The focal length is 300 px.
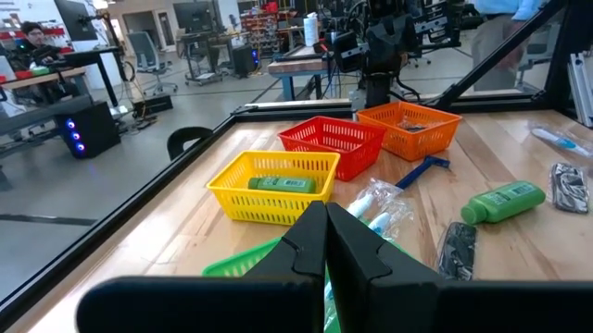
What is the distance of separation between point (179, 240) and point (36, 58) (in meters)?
3.87

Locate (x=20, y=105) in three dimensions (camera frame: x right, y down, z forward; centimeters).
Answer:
(-279.9, -64.0, 299.7)

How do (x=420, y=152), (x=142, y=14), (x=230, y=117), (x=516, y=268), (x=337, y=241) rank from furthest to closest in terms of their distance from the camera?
(x=142, y=14) → (x=230, y=117) → (x=420, y=152) → (x=516, y=268) → (x=337, y=241)

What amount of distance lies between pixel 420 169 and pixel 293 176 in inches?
7.63

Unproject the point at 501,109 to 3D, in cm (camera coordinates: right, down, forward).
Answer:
(45.1, -13.3, 66.0)

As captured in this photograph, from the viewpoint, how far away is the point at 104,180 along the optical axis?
2.51 meters

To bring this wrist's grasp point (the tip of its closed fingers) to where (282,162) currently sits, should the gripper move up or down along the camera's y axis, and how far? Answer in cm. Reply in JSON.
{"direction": "up", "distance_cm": 3.0}

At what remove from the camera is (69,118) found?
9.263ft

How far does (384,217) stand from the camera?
0.26 metres

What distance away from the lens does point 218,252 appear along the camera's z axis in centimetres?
35.3

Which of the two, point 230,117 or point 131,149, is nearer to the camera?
point 230,117

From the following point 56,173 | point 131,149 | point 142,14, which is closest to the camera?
point 56,173

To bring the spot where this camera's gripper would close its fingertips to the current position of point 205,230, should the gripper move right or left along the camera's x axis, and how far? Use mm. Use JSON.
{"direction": "left", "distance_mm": 132}

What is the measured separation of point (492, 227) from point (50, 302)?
488 mm

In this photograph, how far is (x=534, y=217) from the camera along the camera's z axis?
34.5 cm

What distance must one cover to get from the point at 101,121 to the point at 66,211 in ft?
4.41

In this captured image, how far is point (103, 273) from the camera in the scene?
0.34 m

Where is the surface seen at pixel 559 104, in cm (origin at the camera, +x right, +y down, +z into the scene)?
(54.5, -13.7, 62.1)

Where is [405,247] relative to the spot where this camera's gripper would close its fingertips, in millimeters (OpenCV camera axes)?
(107, 67, 218)

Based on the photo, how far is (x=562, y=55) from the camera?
59.2 centimetres

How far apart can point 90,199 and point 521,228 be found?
103.57 inches

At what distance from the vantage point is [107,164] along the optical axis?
9.272 feet

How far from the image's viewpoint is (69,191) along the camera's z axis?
7.826ft

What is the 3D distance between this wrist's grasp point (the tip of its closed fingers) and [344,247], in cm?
3.4

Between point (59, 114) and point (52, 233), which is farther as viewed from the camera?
point (59, 114)

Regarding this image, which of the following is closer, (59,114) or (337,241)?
(337,241)

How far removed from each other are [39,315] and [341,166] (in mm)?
390
